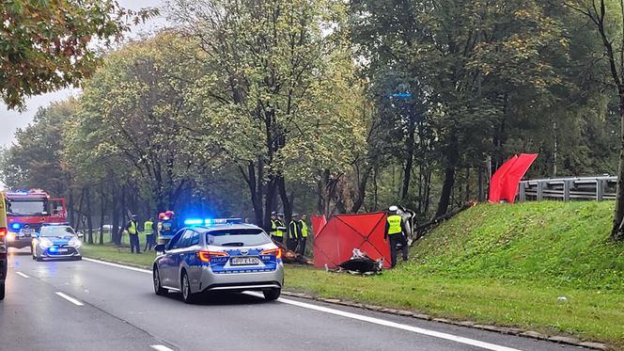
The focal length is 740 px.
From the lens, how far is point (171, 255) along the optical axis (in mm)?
15664

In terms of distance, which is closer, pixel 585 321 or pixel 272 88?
pixel 585 321

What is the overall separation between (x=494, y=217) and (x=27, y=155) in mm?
55860

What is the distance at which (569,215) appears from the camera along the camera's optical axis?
68.3ft

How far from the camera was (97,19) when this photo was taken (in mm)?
13250

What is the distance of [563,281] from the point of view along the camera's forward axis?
1639 cm

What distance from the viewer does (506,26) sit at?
32.5 meters

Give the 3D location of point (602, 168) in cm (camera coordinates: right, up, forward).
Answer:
(1546, 35, 3944)

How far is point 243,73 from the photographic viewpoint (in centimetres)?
2875

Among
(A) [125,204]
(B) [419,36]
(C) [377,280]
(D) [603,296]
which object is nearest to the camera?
(D) [603,296]

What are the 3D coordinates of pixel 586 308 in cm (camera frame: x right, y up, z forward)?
(444, -214, 1198)

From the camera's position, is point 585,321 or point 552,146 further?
point 552,146

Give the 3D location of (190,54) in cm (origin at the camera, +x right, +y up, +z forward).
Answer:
(-553, 551, 3372)

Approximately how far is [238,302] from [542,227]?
10121 millimetres

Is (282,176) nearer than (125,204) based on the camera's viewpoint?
Yes

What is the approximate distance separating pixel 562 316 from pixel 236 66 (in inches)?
825

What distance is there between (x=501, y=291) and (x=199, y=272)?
609cm

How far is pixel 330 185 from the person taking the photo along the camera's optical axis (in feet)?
144

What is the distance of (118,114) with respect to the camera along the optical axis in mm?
41156

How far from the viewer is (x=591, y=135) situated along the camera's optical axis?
41188 mm

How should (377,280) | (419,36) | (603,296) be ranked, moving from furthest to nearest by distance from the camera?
(419,36)
(377,280)
(603,296)

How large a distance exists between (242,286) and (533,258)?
27.2 ft

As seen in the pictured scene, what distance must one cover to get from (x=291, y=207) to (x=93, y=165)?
1384 centimetres
